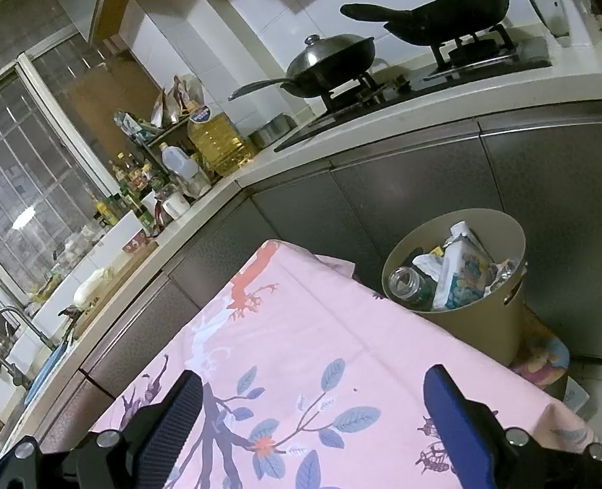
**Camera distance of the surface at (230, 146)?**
1.21 m

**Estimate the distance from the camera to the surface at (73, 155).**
1.22 m

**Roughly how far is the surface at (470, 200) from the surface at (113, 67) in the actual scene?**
1.73 m

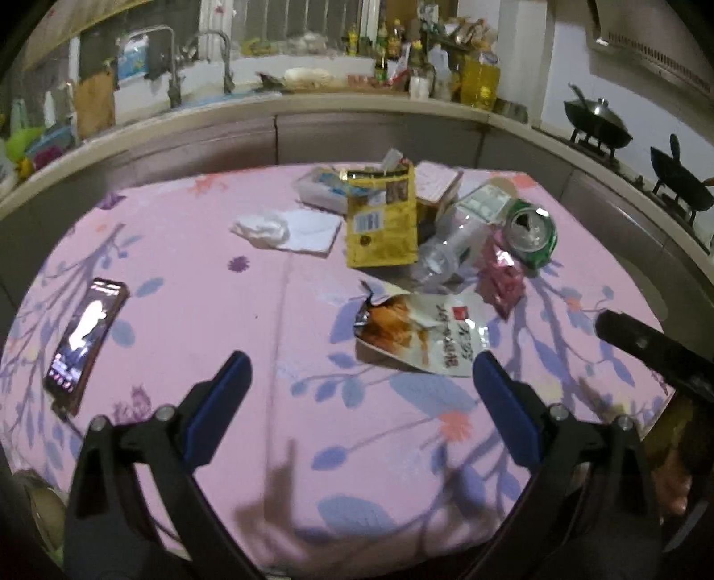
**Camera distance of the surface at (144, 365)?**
0.18 m

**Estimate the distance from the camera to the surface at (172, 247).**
0.29 m

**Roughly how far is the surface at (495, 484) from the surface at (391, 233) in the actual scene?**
0.24 m

